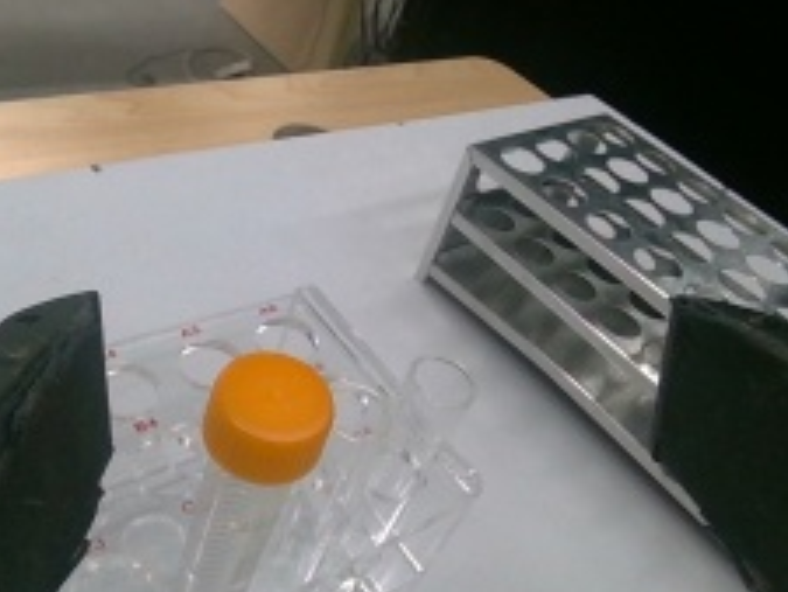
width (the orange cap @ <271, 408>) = 19mm
